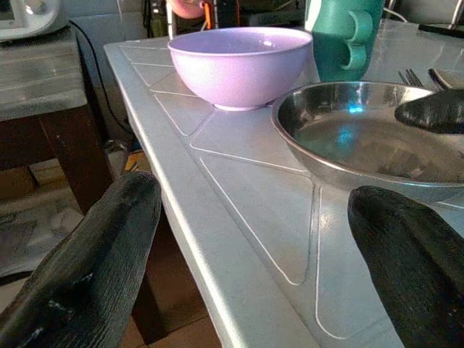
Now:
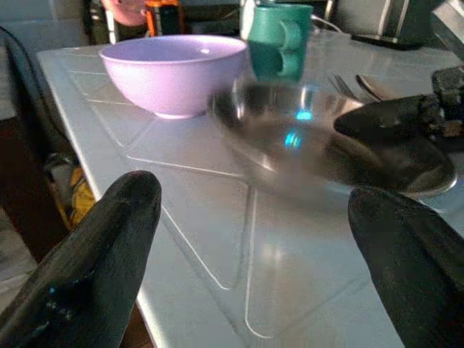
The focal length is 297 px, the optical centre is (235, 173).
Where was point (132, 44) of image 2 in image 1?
[196, 36]
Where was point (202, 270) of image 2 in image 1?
[269, 263]
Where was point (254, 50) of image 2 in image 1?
[318, 42]
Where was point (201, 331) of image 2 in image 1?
[271, 324]
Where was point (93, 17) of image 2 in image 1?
[153, 10]
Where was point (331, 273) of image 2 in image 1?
hidden
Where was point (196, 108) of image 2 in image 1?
[257, 100]
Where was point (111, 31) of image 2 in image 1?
[169, 24]
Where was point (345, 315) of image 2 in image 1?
hidden
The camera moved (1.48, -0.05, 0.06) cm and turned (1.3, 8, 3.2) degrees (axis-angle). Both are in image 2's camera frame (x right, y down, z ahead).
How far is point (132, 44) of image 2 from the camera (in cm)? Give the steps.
In image 1: (196, 36)
Lens distortion: small
With the camera's turn undone = (196, 36) rotated by (-1.3, -8, -3.2) degrees = (146, 44)
Parallax in x = 146 - 132 = 14 px
Pixels from centre = 146 - 235 = -89 px
Depth = (focal length · move right - pixels from centre · move ahead) / parallax = (297 · 1.48 - (-89) · 0.06) / 14 = (439.56 - (-5.34)) / 14 = 444.9 / 14 = 31.8 cm
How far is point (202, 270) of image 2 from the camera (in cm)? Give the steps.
In image 1: (269, 263)
Lens distortion: small
With the camera's turn undone = (269, 263) rotated by (-1.3, -8, -3.2) degrees = (233, 269)
Parallax in x = 233 - 202 = 31 px
Pixels from centre = 233 - 235 = -2 px
Depth = (focal length · move right - pixels from centre · move ahead) / parallax = (297 · 1.48 - (-2) · 0.06) / 31 = (439.56 - (-0.12)) / 31 = 439.68 / 31 = 14.2 cm
